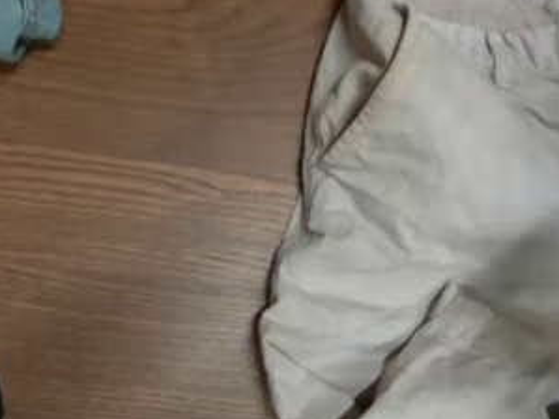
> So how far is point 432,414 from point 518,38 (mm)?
273 millimetres
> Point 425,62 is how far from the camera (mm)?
354 millimetres
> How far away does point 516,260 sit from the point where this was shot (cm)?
39.1 centimetres
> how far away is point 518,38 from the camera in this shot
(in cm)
43.5 centimetres
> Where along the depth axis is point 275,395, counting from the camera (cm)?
34.4 centimetres
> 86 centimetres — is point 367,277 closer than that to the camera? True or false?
True
